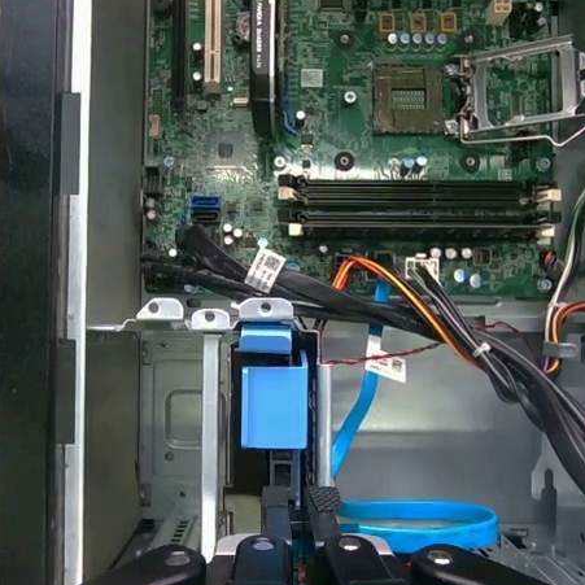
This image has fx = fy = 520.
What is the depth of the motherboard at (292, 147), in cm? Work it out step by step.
Actual size: about 24.1 cm
Opposite edges: (145, 147), (553, 147)
Size in the image = 553 - 145 = 408 px
Distance from the camera = focal length * actual size / size in the image = 520 * 24.1 / 408 = 30.7 cm
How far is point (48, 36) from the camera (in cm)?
15.1
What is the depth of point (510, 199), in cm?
29.5
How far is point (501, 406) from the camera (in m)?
0.317
